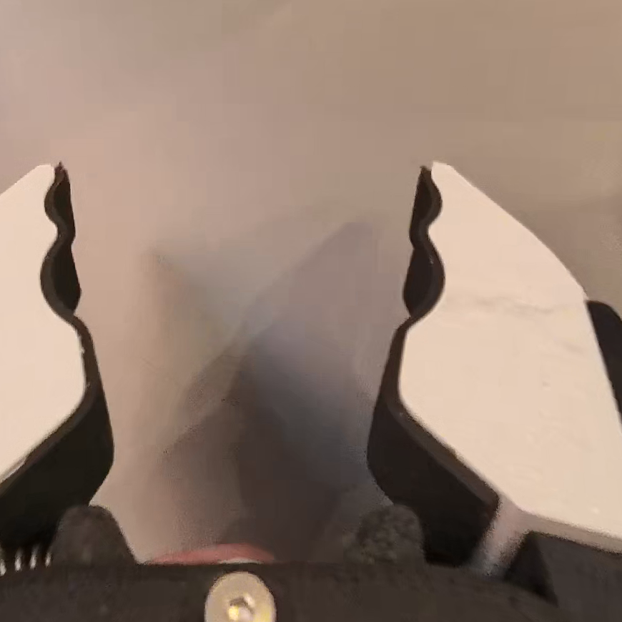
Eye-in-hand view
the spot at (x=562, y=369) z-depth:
8.3 cm
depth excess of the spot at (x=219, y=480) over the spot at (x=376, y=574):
9.6 cm
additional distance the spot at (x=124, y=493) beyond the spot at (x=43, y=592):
10.2 cm
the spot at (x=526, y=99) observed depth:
15.7 cm
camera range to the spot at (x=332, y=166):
16.0 cm
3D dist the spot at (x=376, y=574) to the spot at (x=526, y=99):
14.0 cm
